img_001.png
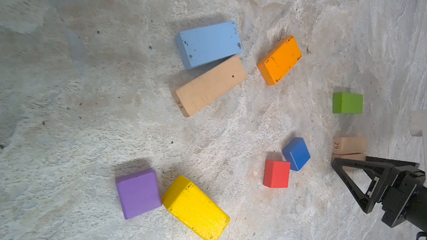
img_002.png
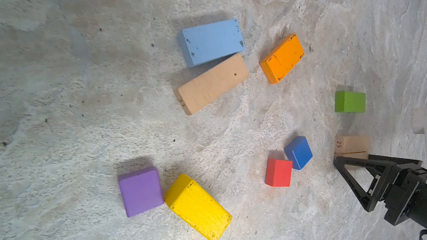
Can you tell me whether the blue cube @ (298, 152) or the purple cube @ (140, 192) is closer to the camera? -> The purple cube
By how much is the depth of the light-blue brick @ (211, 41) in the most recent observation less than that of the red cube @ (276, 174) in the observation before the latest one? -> 5.6 centimetres
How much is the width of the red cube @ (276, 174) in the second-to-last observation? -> 3.1 centimetres
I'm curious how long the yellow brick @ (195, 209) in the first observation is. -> 6.3 centimetres
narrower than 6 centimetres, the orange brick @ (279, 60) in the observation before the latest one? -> Yep
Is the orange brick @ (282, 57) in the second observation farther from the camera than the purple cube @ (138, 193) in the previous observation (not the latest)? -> Yep
